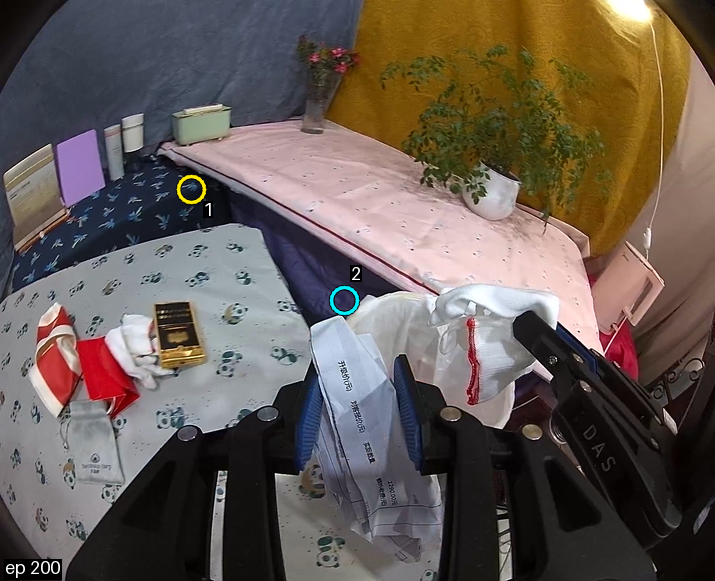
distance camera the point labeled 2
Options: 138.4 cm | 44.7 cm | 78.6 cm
78.6 cm
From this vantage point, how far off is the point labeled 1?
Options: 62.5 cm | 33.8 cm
62.5 cm
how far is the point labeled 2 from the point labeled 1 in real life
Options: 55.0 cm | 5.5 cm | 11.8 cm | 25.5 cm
55.0 cm
